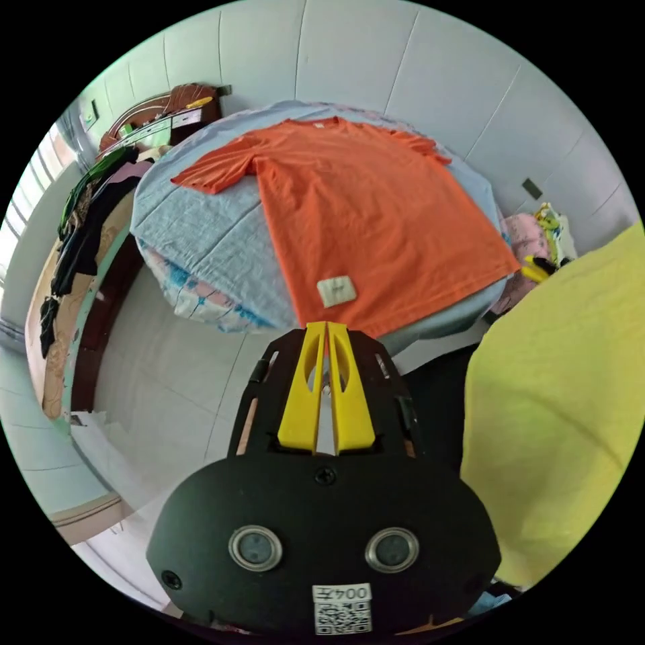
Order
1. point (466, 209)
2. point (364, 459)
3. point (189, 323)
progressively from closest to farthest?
point (364, 459), point (466, 209), point (189, 323)

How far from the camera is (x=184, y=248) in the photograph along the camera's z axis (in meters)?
0.282

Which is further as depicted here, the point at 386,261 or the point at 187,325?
the point at 187,325

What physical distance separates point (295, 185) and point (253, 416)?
436 mm

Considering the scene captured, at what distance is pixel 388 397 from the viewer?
75 mm

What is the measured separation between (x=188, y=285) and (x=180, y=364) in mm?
1087

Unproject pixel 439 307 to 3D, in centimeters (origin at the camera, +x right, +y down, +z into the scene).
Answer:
(20.3, -3.5, 30.4)

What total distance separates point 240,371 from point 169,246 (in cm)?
91.3

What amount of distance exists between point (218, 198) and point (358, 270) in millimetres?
352

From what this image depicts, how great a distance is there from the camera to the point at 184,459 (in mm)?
848

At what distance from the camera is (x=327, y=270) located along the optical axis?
0.953ft

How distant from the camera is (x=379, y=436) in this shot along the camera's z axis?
6.2cm

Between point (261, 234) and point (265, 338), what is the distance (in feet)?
2.936

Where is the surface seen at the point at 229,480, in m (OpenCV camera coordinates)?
(-0.029, 0.046, 0.041)

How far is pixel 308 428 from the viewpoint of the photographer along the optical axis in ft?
0.207

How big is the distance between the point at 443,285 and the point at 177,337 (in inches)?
57.15

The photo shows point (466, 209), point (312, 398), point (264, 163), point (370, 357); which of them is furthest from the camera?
point (466, 209)

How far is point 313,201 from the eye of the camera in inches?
13.02

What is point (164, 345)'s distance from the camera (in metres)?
1.033

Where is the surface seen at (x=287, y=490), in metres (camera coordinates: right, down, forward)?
(-0.011, 0.046, 0.041)

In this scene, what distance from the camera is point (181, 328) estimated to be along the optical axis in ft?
3.552

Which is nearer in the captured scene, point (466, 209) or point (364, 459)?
point (364, 459)

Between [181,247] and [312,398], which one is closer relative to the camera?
[312,398]
